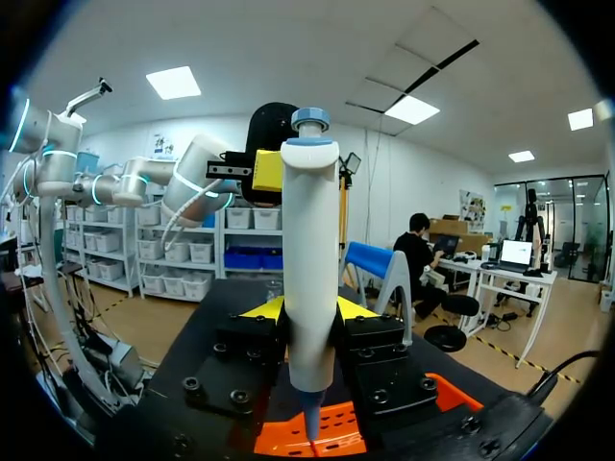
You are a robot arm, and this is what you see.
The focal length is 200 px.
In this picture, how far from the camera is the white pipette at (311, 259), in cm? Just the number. 8.3
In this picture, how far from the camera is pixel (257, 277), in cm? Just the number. 237.7
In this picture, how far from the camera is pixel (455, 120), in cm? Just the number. 212.9
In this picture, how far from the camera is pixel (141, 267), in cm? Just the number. 191.7
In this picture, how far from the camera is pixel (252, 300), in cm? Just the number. 76.9
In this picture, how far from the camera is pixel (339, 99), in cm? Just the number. 222.6
